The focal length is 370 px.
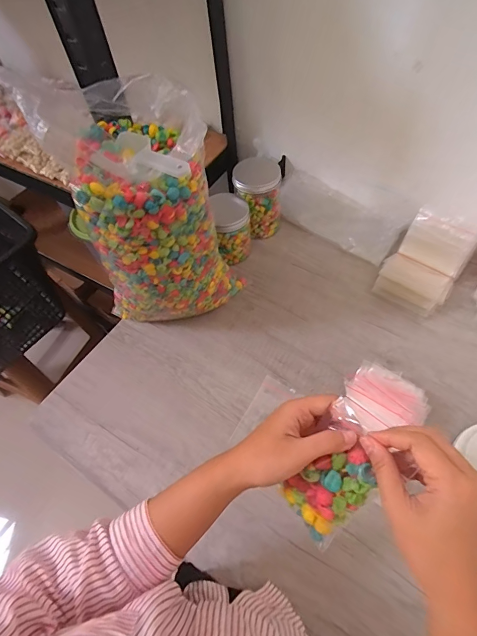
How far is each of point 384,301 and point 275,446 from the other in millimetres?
443

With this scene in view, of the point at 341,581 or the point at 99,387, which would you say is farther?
the point at 99,387

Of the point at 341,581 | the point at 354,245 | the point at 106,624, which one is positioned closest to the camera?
the point at 106,624

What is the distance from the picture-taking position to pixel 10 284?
2.709 feet

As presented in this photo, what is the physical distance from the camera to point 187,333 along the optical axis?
0.649 metres

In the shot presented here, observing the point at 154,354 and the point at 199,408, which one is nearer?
the point at 199,408

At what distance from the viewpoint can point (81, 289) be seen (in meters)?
1.469

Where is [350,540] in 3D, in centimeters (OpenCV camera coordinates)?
(13.9, 27.6, 45.7)

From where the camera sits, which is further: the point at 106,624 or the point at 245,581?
the point at 245,581

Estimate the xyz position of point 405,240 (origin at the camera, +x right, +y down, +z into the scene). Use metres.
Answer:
(0.314, -0.145, 0.694)

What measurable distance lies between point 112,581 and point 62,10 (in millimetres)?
591

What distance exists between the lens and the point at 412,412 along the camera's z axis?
50.1 cm

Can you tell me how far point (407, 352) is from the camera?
0.602 m

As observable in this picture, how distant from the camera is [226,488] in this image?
0.300 meters

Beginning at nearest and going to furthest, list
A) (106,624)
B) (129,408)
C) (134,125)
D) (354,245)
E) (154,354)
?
(106,624), (134,125), (129,408), (154,354), (354,245)

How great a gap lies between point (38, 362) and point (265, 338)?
1.315 metres

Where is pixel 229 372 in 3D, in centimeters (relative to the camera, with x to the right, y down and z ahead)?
(-1.5, 8.8, 60.2)

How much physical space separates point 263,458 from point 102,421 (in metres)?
0.364

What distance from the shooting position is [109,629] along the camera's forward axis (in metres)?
0.228

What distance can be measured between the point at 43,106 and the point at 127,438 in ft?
1.410

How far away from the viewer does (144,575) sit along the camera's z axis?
29.5 cm

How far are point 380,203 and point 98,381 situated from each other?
0.614m

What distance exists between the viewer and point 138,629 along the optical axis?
231 mm
